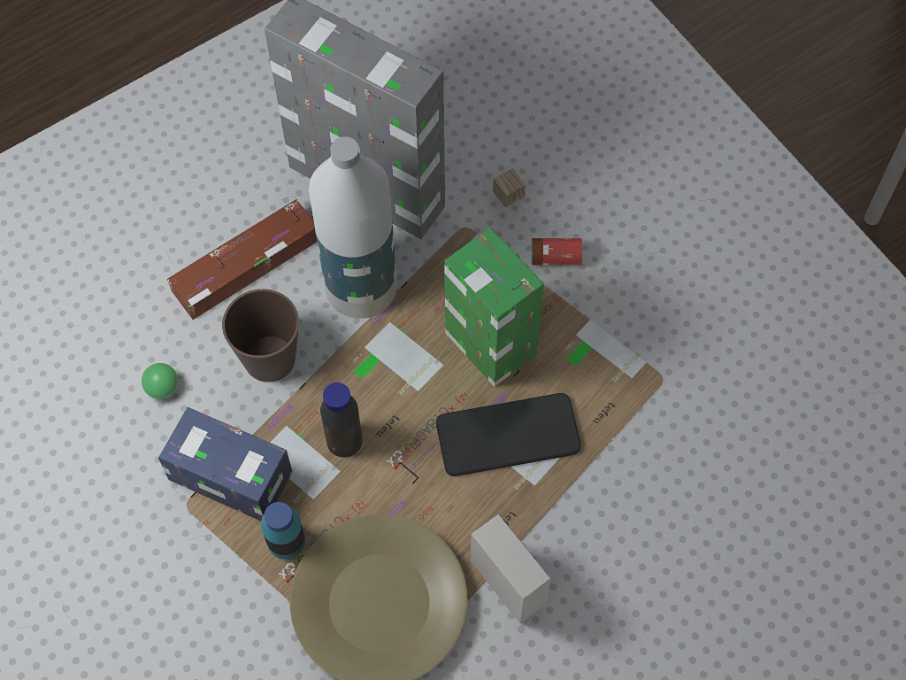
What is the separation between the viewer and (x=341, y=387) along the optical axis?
1.709 m

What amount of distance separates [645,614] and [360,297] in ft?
1.612

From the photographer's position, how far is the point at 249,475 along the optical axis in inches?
68.16

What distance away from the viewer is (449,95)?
2.035 m

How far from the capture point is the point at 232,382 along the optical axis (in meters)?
1.860

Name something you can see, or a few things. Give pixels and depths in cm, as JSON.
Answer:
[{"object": "bottle", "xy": [341, 421], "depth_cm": 172.6}, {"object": "battery", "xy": [556, 251], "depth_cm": 190.0}]

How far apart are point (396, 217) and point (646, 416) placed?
393 mm

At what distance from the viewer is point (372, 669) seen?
1.698 meters

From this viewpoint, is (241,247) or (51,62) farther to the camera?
(51,62)

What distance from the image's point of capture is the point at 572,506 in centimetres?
179.2

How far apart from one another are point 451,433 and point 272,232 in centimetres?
33.7

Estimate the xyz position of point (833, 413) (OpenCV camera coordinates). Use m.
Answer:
(0.449, 0.086, 1.841)

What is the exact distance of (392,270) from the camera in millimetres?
1845

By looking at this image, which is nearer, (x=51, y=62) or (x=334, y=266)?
(x=334, y=266)

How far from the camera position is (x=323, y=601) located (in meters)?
1.737

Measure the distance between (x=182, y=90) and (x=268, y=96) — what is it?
0.370 ft

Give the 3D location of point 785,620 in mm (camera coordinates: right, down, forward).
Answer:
(369, 311, 1734)

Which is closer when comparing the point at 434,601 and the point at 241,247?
the point at 434,601
